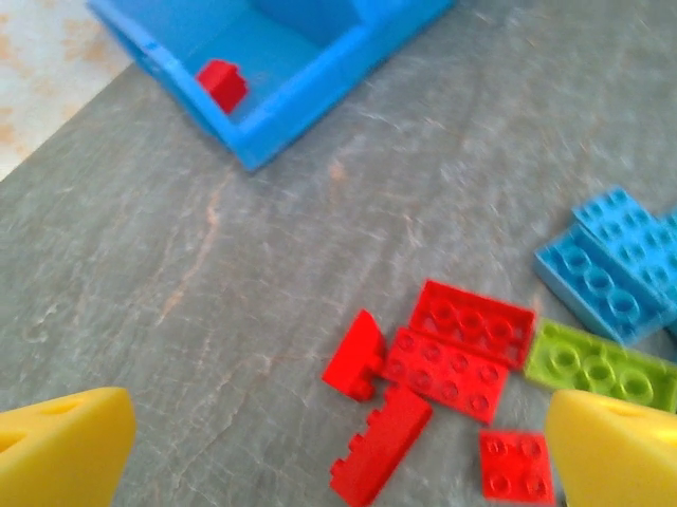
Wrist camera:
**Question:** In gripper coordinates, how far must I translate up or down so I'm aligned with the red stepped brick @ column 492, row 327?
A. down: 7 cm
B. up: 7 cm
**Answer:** A

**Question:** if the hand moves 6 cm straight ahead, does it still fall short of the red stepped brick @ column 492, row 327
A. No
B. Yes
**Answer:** B

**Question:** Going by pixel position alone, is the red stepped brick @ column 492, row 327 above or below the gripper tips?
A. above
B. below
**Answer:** A

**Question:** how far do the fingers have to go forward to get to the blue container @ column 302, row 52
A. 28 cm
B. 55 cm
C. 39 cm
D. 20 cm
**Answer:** C

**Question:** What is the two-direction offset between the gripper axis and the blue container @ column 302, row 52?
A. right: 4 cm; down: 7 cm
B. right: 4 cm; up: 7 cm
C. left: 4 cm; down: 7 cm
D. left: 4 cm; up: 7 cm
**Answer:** D

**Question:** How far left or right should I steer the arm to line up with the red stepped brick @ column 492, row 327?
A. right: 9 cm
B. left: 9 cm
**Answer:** A

